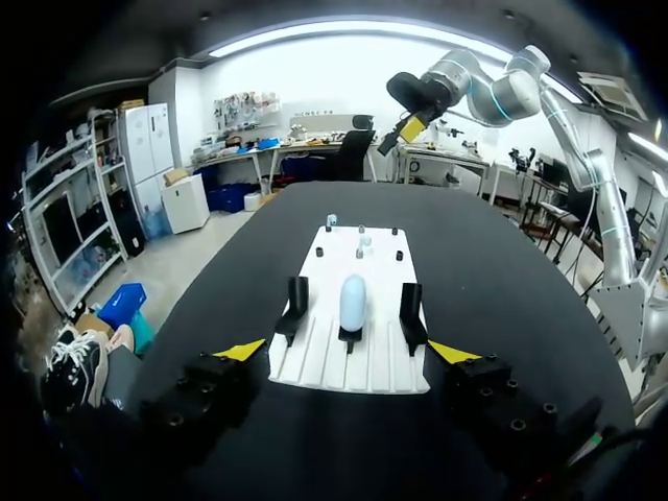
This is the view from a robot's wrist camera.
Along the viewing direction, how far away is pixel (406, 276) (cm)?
29.5 cm
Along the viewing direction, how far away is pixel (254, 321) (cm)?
23.6 cm
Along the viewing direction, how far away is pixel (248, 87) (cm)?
222.8 cm
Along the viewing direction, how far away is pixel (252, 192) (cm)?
268.0 cm
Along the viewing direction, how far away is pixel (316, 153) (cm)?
249.0 cm
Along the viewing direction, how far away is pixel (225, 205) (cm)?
250.7 cm
